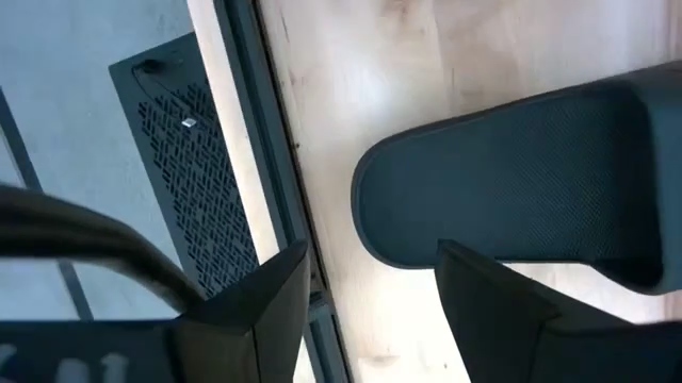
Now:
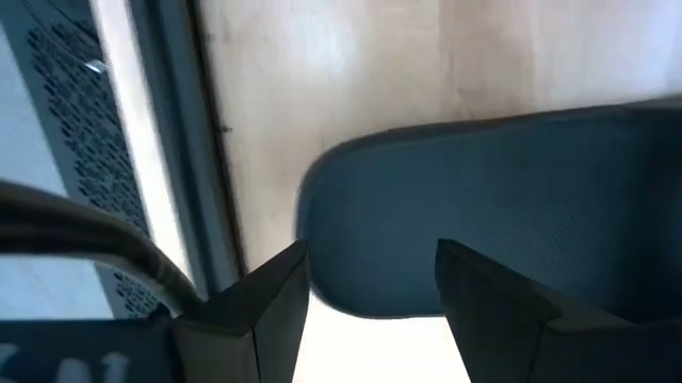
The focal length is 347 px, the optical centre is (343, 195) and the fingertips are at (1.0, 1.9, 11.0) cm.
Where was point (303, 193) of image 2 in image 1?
[354, 184]
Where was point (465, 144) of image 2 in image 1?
[469, 131]
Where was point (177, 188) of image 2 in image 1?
[267, 189]
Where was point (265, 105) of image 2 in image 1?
[325, 126]
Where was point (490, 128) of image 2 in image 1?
[483, 115]
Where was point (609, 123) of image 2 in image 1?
[580, 98]
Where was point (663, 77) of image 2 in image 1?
[625, 55]
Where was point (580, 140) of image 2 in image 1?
[559, 114]
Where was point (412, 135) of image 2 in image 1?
[426, 128]
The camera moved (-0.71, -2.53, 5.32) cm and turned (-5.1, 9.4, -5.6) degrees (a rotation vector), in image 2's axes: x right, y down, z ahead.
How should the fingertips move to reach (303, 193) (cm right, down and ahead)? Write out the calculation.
Match in image 1: (354, 184)
Lens distortion: small
Without the rotation = (354, 184) rotated by (5.1, -9.4, 5.6) degrees = (299, 151)
Disparity in y = 151 − 193 = -42 px
Pixels from centre = 151 − 195 = -44 px
Depth = (focal length × move down − pixels from centre × move ahead) ÷ disparity = (347 × (-2.53) − (-44) × 5.32) ÷ (-42) = (-877.91 − (-234.08)) ÷ (-42) = -643.83 ÷ (-42) = 15.3 cm
Right of the camera = (x − centre x) × depth ÷ focal length = (303 − 343) × 15.3 ÷ 347 = -1.8 cm
Down from the camera = (y − centre y) × depth ÷ focal length = (193 − 195) × 15.3 ÷ 347 = -0.1 cm
From the fingertips = (right, down, depth) − fingertips = (-1.8, -0.1, 15.3) − (1.0, 1.9, 11.0) = (-2.8, -2.0, 4.3) cm
Between the fingers? no
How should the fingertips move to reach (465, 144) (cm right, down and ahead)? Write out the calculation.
Match in image 1: (469, 131)
Lens distortion: small
Without the rotation = (469, 131) rotated by (5.1, -9.4, 5.6) degrees = (416, 112)
Disparity in x = 416 − 465 = -49 px
Pixels from centre = 416 − 343 = 73 px
Depth = (focal length × move right − pixels from centre × move ahead) ÷ disparity = (347 × (-0.71) − 73 × 5.32) ÷ (-49) = (-246.37 − 388.36) ÷ (-49) = -634.73 ÷ (-49) = 13.0 cm
Right of the camera = (x − centre x) × depth ÷ focal length = (465 − 343) × 13.0 ÷ 347 = 4.6 cm
Down from the camera = (y − centre y) × depth ÷ focal length = (144 − 195) × 13.0 ÷ 347 = -1.9 cm
From the fingertips = (right, down, depth) − fingertips = (4.6, -1.9, 13.0) − (1.0, 1.9, 11.0) = (3.6, -3.8, 2.0) cm
Between the fingers? no
